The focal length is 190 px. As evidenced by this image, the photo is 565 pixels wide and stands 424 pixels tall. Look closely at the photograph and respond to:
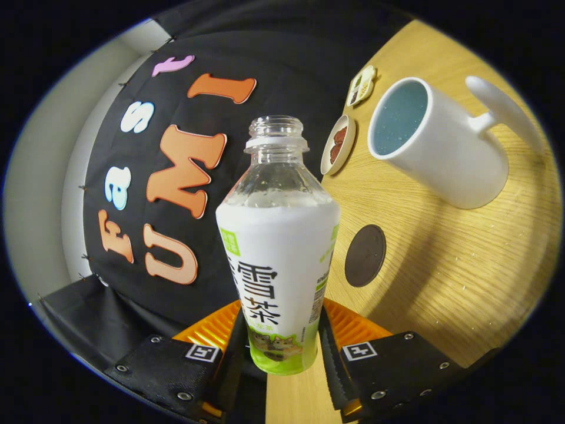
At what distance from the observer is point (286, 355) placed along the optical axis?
10.1 cm

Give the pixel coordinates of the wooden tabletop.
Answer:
(466,282)

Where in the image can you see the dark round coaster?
(365, 254)

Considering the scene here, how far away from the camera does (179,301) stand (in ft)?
2.445

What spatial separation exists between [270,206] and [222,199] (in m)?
0.625

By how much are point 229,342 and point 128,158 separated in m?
0.969

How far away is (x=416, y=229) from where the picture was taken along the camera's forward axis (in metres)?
0.202

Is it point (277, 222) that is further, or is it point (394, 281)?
point (394, 281)

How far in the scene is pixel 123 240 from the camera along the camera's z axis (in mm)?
716

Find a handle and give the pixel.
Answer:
(505, 109)

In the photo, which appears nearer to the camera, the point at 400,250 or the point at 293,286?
the point at 293,286

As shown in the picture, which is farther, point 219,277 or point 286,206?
point 219,277

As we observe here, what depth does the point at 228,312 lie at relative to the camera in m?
0.114

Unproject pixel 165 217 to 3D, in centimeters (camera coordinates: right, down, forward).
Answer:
(-47.2, 2.1, 68.0)

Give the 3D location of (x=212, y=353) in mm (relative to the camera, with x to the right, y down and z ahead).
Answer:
(-33, 75, 61)

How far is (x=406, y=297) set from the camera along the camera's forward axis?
17.0cm

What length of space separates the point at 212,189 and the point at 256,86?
49.5cm

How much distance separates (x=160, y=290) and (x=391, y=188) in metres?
1.026

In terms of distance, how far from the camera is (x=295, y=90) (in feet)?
1.969

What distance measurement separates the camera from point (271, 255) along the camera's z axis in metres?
0.077
